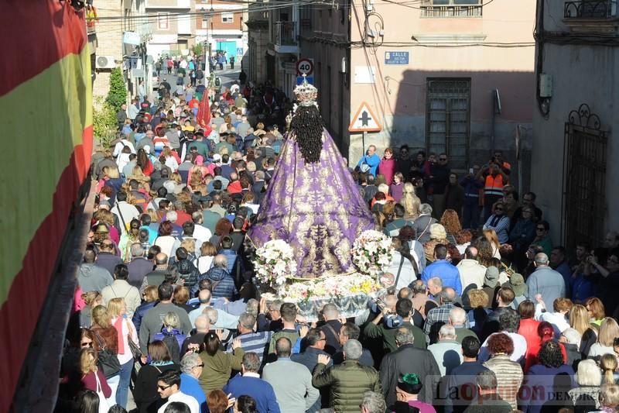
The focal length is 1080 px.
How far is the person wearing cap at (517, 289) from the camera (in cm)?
1093.0
